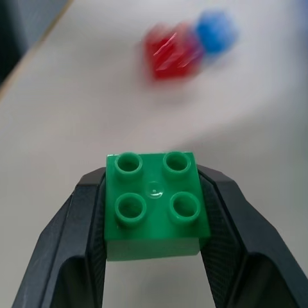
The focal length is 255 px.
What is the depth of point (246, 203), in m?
0.068
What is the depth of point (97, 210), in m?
0.070
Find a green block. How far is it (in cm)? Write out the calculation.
Location: (154, 203)
Edge pixels: (105, 208), (203, 200)
Span in the image = √((203 − 105)² + (208 − 200)²) = 98 px
Real span ≈ 3.0 cm
Distance = focal length × real span / span in the image = 255 × 3.0 / 98 = 7.8 cm
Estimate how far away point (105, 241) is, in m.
0.073
